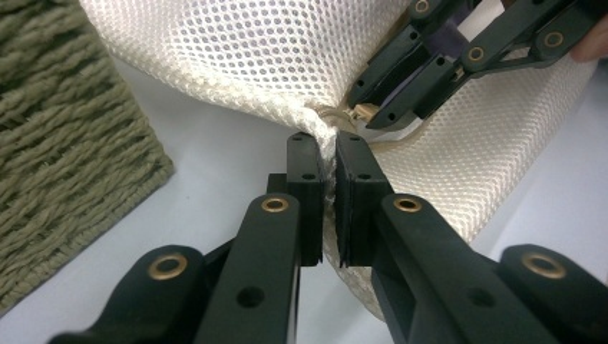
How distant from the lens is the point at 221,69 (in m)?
0.11

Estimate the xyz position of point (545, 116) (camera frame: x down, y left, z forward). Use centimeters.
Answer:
(-2.8, -12.3, 15.7)

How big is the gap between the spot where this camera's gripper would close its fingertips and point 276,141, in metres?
0.08

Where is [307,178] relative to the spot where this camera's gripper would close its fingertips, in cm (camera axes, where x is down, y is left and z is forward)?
(0.6, 0.4, -3.1)

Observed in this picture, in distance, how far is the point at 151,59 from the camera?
0.405ft

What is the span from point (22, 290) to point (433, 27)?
0.20 meters

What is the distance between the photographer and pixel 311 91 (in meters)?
0.11

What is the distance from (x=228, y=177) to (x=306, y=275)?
2.64 inches

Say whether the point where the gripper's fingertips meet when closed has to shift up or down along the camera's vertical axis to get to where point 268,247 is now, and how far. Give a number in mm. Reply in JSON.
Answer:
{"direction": "down", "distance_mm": 18}

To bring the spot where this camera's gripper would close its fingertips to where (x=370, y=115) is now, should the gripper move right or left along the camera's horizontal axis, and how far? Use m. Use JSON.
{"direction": "right", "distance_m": 0.022}

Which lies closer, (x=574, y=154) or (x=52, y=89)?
(x=52, y=89)

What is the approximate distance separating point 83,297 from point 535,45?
20.1 centimetres

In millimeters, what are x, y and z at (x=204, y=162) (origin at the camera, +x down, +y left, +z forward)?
(-5, 56, 174)

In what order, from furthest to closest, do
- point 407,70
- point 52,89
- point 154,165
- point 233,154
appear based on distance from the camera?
point 233,154, point 154,165, point 407,70, point 52,89

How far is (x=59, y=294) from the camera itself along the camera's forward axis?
0.13 m

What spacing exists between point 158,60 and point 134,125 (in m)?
0.03

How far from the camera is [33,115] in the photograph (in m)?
0.10

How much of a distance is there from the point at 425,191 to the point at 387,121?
0.04 m

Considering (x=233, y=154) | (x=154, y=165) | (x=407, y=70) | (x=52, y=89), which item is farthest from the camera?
(x=233, y=154)

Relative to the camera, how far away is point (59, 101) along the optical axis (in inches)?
4.04

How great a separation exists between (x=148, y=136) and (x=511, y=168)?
16.6cm

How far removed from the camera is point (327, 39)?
11.4cm

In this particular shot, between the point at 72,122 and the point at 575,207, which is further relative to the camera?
the point at 575,207

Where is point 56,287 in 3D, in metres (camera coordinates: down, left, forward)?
(0.050, 0.107, 0.134)

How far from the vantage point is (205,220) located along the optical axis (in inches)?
6.10

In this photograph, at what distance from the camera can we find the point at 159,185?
16.4cm

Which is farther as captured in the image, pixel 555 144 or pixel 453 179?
pixel 555 144
